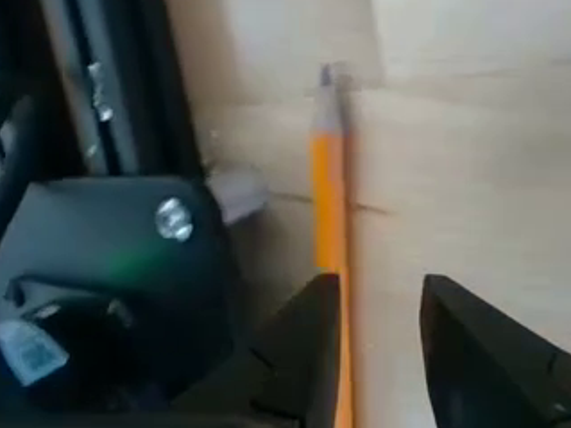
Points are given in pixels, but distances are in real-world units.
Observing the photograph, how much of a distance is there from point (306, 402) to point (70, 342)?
107mm

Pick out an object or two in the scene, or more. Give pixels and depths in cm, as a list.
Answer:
- orange pencil [330, 197]: 13.3 cm

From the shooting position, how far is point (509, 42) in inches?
4.00

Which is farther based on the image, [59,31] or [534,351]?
[59,31]

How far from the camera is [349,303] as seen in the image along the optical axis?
14.6cm

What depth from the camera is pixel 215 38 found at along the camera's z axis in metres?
0.145

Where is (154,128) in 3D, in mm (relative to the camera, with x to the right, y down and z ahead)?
(-33, -22, 152)

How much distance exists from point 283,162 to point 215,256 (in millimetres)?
29

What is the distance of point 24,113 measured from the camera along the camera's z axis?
0.169 m

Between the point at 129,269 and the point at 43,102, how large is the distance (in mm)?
59

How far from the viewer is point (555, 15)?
9.5 cm

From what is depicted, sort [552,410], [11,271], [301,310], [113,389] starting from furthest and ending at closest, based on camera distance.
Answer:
[11,271] → [113,389] → [301,310] → [552,410]

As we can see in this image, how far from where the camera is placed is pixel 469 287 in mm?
124

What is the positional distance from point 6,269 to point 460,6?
0.509 ft

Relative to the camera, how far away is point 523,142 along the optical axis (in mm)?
106

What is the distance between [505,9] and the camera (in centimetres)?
10.0

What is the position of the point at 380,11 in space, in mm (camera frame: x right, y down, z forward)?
(19, -41, 115)

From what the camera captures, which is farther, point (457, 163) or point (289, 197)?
point (289, 197)
